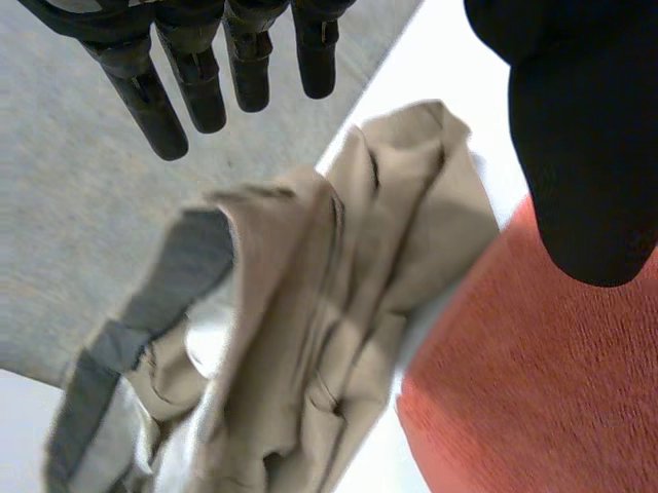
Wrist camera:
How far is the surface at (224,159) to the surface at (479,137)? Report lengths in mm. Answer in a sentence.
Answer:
The distance is about 355 mm.
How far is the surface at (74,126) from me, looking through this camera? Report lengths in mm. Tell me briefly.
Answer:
About 462 mm.
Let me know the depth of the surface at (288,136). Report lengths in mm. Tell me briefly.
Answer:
550 mm or so.
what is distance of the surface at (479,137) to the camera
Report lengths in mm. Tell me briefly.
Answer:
Estimated at 269 mm.
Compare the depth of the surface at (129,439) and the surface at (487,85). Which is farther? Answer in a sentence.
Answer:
It's the surface at (129,439).
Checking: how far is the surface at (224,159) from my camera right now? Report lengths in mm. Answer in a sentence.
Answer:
The camera is 528 mm from the surface at (224,159).
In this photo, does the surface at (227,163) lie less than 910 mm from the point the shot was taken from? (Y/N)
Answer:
Y
